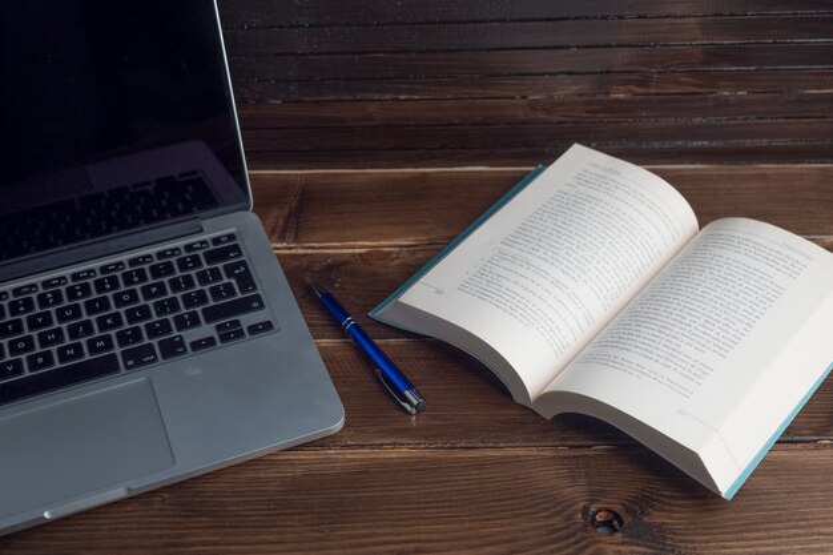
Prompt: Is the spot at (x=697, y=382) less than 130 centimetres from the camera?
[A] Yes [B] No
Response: [A] Yes

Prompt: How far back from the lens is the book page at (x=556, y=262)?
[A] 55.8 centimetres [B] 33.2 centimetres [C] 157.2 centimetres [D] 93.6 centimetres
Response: [D] 93.6 centimetres

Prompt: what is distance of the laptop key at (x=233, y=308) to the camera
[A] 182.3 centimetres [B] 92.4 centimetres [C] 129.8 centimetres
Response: [B] 92.4 centimetres

